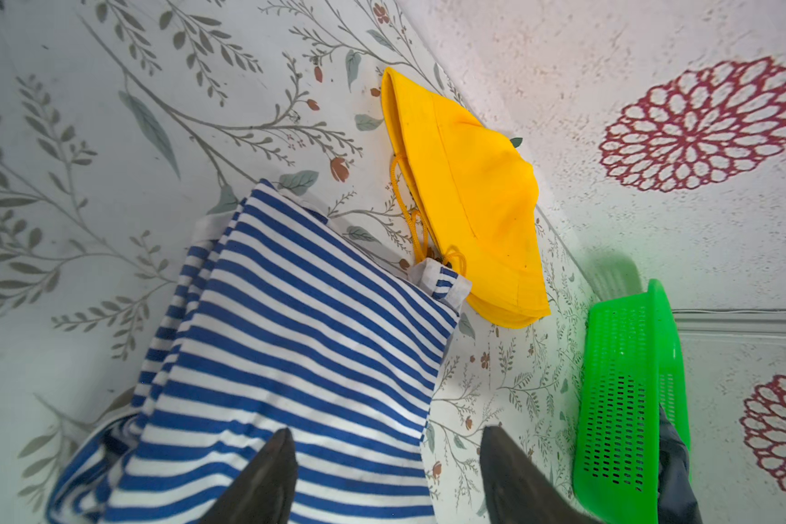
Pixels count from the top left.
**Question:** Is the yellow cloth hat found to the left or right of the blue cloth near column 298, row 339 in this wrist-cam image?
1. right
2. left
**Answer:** 1.

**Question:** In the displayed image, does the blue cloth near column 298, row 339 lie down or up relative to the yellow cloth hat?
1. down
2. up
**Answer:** 1.

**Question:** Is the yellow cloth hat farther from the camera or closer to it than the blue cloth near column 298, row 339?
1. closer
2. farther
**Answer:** 2.

